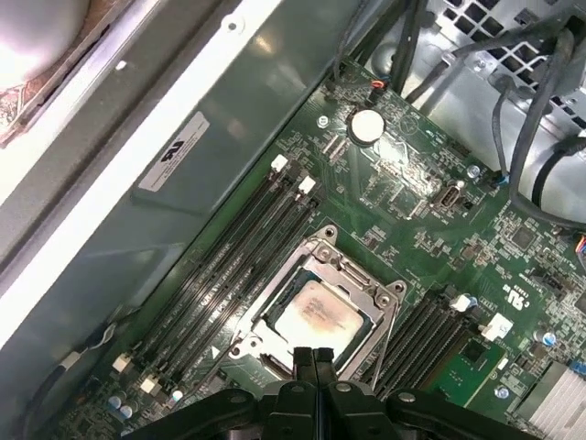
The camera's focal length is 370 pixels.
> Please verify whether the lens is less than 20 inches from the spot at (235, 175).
yes
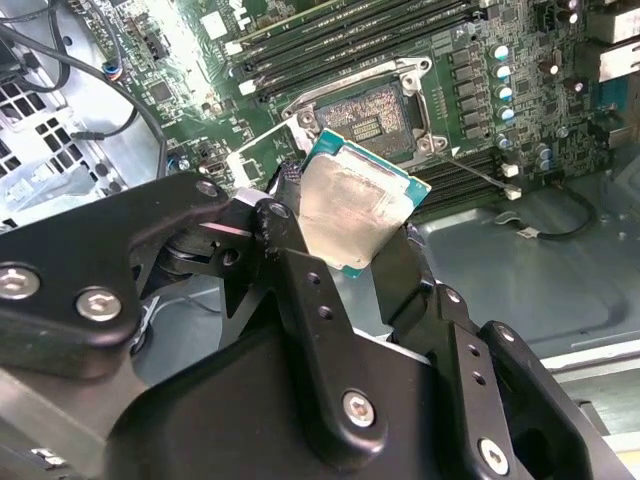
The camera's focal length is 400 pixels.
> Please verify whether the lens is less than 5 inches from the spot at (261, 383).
yes
